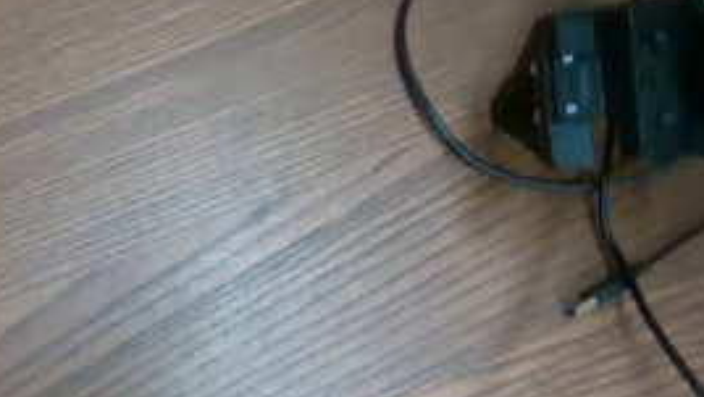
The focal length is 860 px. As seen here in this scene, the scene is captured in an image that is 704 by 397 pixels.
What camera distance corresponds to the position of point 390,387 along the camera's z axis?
1.456 feet

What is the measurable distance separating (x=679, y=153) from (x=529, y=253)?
0.111 meters

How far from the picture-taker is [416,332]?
0.454 metres

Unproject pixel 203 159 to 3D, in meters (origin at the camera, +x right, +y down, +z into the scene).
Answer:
(-0.080, -0.021, 0.454)

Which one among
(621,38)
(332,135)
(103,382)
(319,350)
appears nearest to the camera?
(621,38)

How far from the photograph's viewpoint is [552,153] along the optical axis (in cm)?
39.4

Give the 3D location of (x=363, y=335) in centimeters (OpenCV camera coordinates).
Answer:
(0.4, 7.0, 44.8)

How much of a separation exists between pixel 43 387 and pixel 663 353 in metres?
0.319

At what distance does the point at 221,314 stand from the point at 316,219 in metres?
0.071

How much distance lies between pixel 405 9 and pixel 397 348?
0.621ft

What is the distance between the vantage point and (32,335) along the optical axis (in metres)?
0.412

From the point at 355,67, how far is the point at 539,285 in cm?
15.2

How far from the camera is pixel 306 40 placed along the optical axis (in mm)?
483

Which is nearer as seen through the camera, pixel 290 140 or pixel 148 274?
pixel 148 274

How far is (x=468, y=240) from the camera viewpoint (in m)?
0.472

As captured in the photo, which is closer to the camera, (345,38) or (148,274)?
(148,274)

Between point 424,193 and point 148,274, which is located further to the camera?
point 424,193

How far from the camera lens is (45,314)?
0.416 meters

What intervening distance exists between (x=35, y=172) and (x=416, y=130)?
207 millimetres

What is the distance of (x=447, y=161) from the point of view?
48.2 centimetres

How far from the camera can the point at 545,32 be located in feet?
1.290

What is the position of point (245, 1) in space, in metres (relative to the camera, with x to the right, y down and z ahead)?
(-0.061, -0.111, 0.482)

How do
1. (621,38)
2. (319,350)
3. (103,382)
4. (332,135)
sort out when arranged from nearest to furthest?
1. (621,38)
2. (103,382)
3. (319,350)
4. (332,135)
